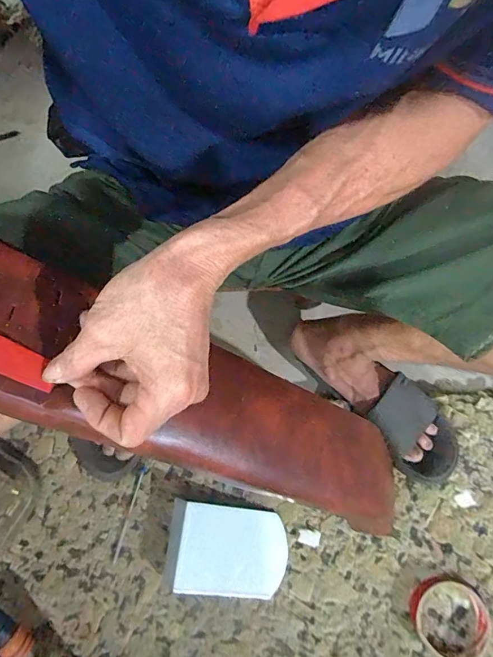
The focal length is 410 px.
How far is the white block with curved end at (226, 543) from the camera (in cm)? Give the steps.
Edge pixels: (166, 552), (288, 552)
Real size ≈ 15.0 cm
Apparent size = 288 - 166 = 122 px
Depth = focal length · real size / apparent size = 410 · 15.0 / 122 = 50.4 cm
